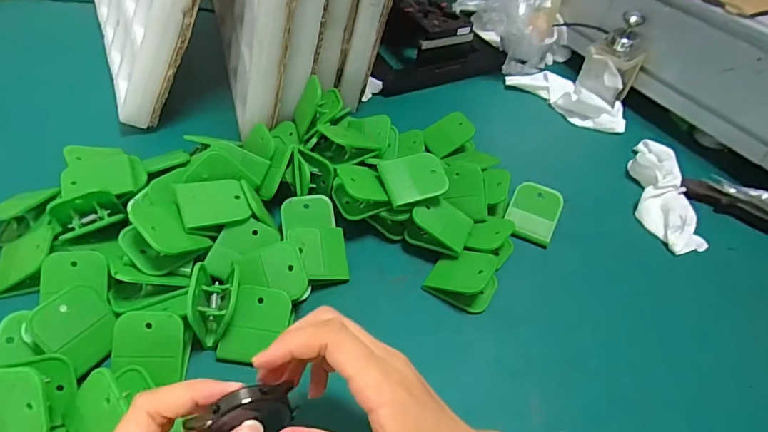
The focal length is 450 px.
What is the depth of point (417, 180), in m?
0.403
